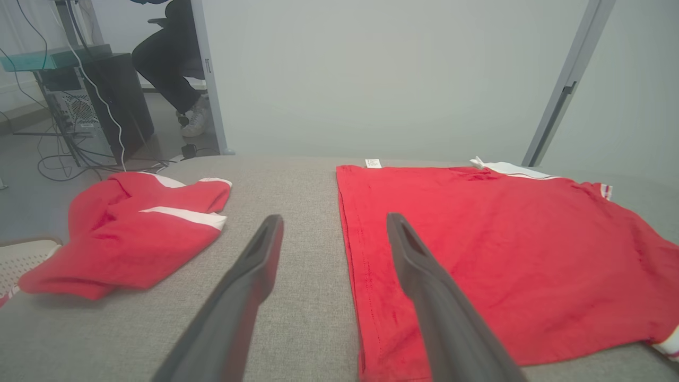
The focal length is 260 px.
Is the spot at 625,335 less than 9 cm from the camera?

no

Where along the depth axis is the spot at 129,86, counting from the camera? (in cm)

129.0 cm

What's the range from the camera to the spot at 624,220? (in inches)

13.3 in

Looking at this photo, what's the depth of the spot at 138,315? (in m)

0.220 m

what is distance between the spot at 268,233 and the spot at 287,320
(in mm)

159 mm

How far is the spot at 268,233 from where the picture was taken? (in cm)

9.2 cm

